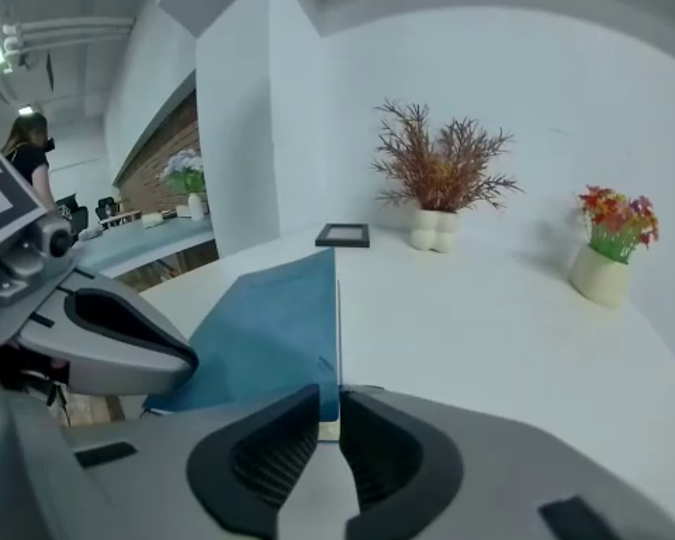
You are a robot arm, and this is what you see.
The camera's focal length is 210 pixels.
i need the depth for pixel (246, 258)
0.38 m from the camera.
Let me check the distance from pixel (350, 343) to pixel (246, 258).
roughly 0.28 m
How far is pixel (352, 284) from me, looking through this camera?
Pixel (352, 284) sits about 0.29 m away.
Give me the direct distance from pixel (352, 284) to pixel (487, 114).
It's about 0.44 m.
Calculate the distance from pixel (414, 339) to pixel (197, 208).
I'd say 0.95 m.
So how far away from us is pixel (419, 343) in this picture?
Roughly 0.19 m.
